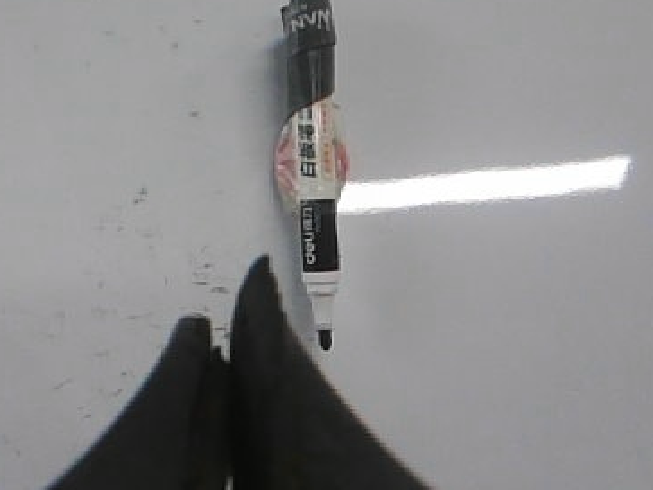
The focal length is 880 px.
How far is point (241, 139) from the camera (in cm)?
36.0
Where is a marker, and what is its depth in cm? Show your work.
Location: (309, 155)
Edges: (277, 171), (345, 171)
Span in pixels = 345 - 277 = 68 px
True span ~ 2.7 cm
Distance = focal length * true span / span in pixels = 880 * 2.7 / 68 = 34.9 cm
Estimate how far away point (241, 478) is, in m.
0.10
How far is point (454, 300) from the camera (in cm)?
35.3
